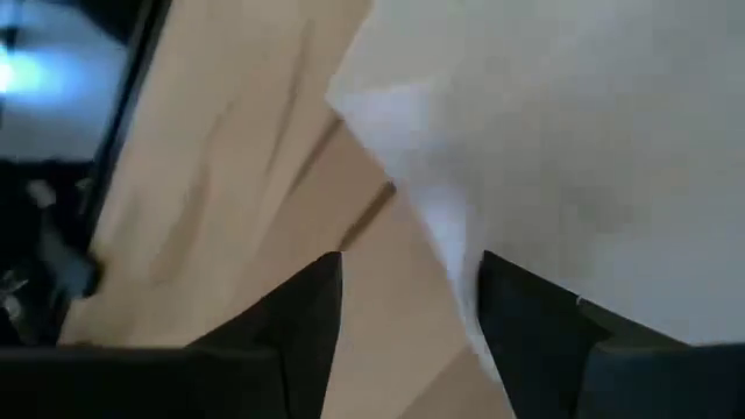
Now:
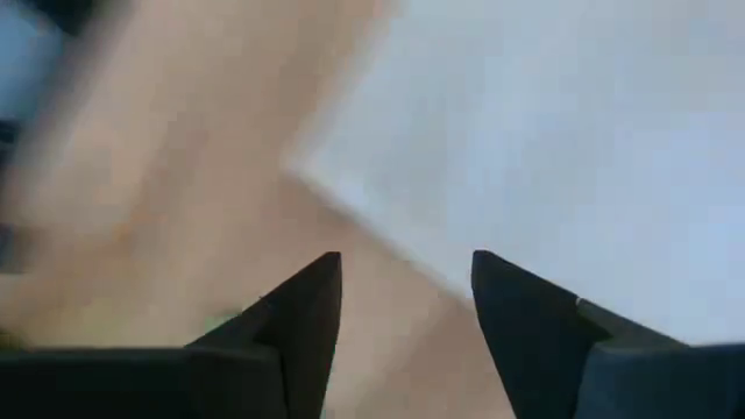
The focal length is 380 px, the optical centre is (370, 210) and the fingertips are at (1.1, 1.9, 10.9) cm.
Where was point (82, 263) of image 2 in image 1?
[135, 293]
